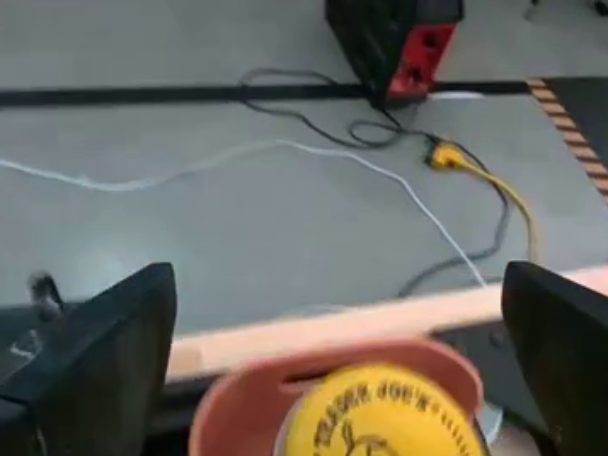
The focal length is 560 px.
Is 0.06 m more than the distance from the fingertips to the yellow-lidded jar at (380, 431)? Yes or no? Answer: Yes.
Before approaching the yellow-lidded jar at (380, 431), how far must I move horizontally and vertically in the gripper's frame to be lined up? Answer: Right by 0.008 m, down by 0.041 m.
